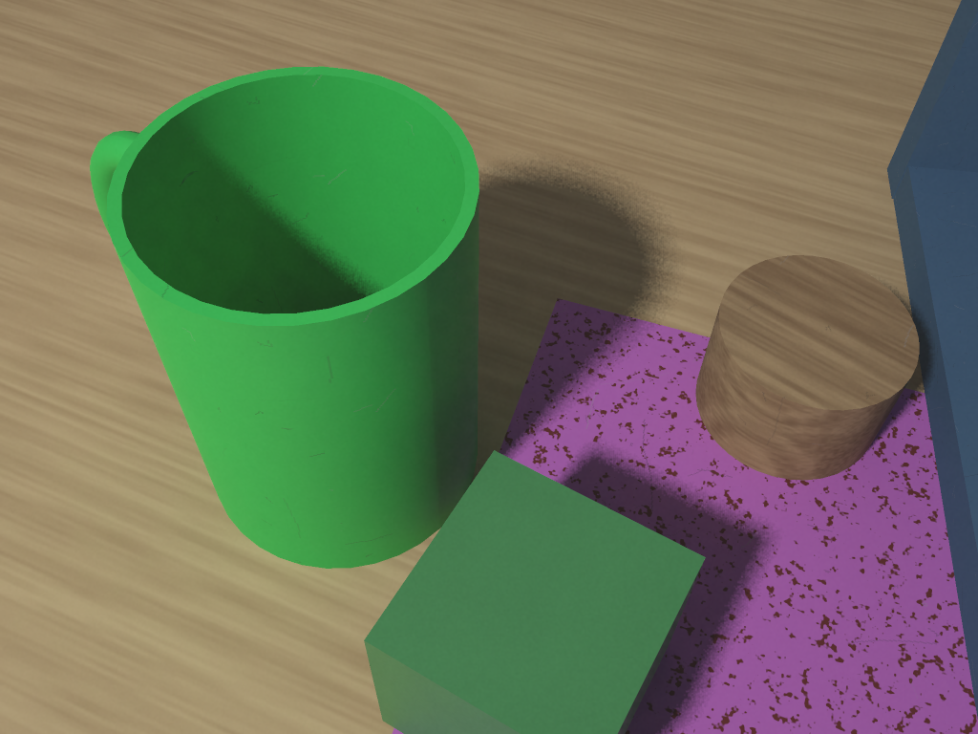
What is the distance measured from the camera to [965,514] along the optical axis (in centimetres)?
27.3

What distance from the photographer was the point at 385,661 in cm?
21.1

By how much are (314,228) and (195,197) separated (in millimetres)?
39

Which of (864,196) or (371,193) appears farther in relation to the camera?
(864,196)

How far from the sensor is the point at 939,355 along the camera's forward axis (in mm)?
304

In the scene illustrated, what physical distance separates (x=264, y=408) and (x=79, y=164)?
0.203 meters

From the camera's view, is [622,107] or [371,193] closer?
[371,193]

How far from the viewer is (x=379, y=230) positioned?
0.273 m

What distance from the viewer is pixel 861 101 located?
15.54 inches

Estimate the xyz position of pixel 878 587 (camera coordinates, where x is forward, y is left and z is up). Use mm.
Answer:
(274, -106, -60)

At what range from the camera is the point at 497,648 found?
8.16 inches

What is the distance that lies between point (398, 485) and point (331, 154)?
0.278ft

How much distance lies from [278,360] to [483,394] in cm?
11.9

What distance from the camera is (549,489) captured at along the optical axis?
22.9 centimetres

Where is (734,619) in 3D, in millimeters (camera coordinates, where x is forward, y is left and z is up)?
(268, -65, -67)

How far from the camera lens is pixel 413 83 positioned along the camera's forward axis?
0.398 meters

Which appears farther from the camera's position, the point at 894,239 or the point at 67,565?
the point at 894,239
